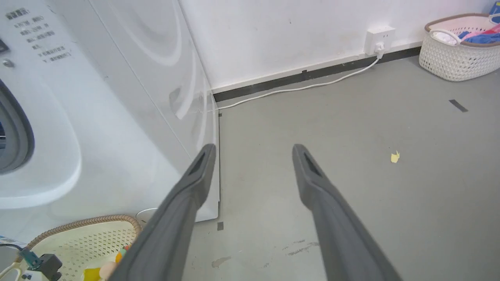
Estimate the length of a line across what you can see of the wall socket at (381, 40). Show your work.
Real size ≈ 10.5 cm
Edges: (365, 38), (391, 42)
Apparent size = √((391 − 365)² + (42 − 38)²) = 26 px
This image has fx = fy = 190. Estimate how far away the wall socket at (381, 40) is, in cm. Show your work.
Depth = focal length × real size ÷ apparent size = 190 × 10.5 ÷ 26 = 76.7 cm
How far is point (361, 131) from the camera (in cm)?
59.6
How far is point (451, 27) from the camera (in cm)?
68.2
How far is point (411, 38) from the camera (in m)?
0.752
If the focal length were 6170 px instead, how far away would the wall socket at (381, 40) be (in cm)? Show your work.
Depth = focal length × real size ÷ apparent size = 6170 × 10.5 ÷ 26 = 2491.7 cm
